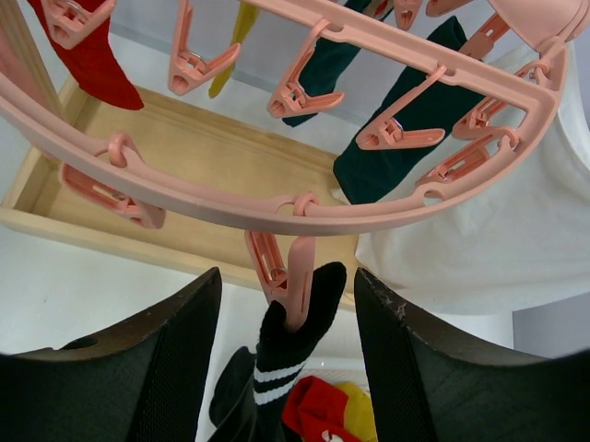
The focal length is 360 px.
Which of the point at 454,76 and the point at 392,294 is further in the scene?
the point at 454,76

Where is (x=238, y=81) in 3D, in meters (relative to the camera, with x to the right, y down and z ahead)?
(-0.101, -0.255, 0.642)

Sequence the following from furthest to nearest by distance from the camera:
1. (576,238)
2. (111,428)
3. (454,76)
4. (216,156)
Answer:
1. (216,156)
2. (576,238)
3. (454,76)
4. (111,428)

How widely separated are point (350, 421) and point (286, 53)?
0.571 meters

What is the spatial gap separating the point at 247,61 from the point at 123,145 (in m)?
0.588

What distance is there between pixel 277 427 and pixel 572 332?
610mm

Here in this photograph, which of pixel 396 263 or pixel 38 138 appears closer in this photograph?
pixel 38 138

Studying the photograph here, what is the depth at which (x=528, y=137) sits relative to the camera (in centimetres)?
16.9

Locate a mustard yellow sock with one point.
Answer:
(237, 37)

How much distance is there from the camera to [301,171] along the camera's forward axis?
0.618 meters

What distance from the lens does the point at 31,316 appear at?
0.435 metres

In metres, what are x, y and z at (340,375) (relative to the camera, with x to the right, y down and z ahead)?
(0.059, 0.196, 0.465)

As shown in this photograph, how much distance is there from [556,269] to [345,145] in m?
0.417

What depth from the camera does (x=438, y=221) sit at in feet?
1.488

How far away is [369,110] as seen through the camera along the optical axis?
68.6 centimetres

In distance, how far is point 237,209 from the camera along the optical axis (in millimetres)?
108

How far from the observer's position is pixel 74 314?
45.0 cm

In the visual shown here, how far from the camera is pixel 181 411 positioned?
0.094 meters
